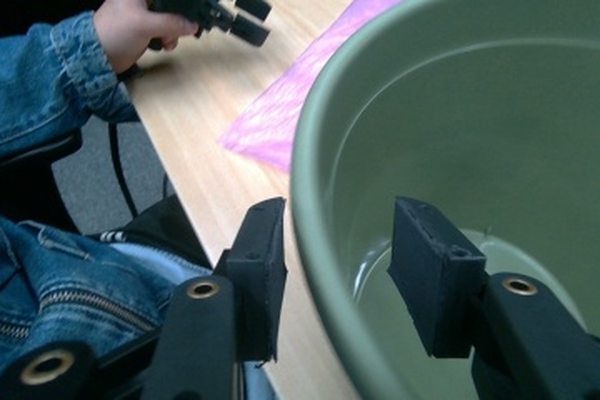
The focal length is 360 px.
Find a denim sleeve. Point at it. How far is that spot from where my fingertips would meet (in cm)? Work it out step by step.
Where the fingertips would meet: pixel (338, 221), depth ≈ 11.2 cm
Denim sleeve: pixel (35, 79), depth ≈ 37.2 cm
Ahead = object depth - fingertip depth = 37.2 - 11.2 = 26.0 cm
Right of the fingertips ≈ -29.2 cm
Down from the fingertips ≈ -13.1 cm
Total distance = √(ahead² + right² + down²) = √(26.0² + (-29.2)² + (-13.1)²) = 41.2 cm
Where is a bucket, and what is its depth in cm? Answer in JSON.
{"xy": [482, 110], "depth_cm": 20.0}
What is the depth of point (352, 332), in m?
0.076
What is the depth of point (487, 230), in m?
0.233
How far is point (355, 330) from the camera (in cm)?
7.6
